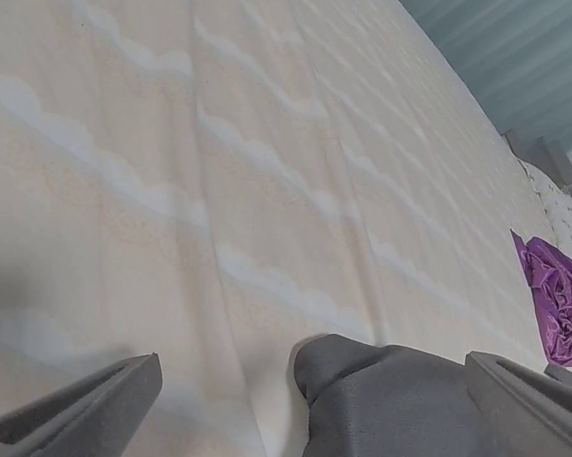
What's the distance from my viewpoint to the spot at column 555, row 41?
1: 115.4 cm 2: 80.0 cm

1

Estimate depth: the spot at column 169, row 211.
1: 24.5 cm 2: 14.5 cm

2

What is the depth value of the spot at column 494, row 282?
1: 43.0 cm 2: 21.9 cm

1

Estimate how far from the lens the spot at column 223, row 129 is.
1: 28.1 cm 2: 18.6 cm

2

